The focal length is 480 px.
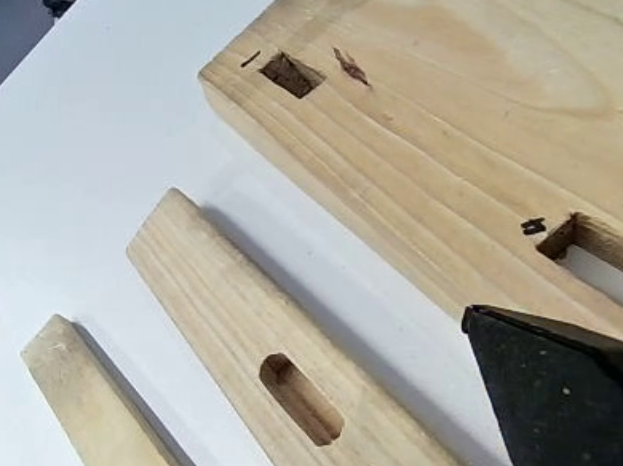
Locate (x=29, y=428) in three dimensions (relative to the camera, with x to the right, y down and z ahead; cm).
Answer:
(-11.9, 8.3, 18.7)

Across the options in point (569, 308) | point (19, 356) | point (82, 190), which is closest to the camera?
point (569, 308)

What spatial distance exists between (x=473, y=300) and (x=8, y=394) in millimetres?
202

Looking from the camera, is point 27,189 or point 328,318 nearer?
point 328,318

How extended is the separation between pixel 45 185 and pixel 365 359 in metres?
0.235

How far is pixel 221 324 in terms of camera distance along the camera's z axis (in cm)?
15.4

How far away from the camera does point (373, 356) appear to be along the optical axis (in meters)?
0.152

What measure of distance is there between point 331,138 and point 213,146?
0.287ft

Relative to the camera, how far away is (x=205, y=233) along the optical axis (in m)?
0.179

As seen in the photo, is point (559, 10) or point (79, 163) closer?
point (559, 10)

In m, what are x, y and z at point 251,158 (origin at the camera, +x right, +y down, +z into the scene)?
(-0.028, -0.034, 0.224)

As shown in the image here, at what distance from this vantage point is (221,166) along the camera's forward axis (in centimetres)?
23.0

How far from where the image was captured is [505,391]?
8.1 cm

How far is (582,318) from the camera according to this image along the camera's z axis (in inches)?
4.59

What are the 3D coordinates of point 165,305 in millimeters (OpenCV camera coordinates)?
(-53, 26, 170)

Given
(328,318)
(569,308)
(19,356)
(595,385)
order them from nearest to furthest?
1. (595,385)
2. (569,308)
3. (328,318)
4. (19,356)

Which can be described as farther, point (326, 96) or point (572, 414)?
point (326, 96)

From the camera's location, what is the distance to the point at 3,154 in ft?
1.080

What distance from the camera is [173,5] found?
1.115ft

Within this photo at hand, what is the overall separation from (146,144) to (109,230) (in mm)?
56

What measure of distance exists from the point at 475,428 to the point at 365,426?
0.032 metres

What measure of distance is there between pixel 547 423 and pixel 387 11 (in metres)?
0.166

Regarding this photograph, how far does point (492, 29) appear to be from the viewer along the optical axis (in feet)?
0.565
